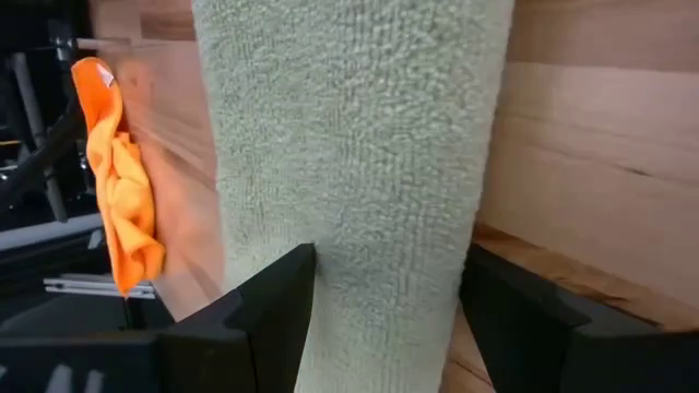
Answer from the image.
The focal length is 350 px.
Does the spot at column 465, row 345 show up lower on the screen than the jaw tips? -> Yep.
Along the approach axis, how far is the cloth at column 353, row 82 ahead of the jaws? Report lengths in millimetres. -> 9
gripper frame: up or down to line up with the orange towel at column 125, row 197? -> down
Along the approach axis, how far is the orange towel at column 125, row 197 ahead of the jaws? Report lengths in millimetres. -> 244
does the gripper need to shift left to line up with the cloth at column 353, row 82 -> Yep.
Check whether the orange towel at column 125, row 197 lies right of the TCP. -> Nope.
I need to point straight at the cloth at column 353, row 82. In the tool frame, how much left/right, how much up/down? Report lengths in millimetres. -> left by 11, then up by 51
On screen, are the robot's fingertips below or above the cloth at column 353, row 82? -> Below.
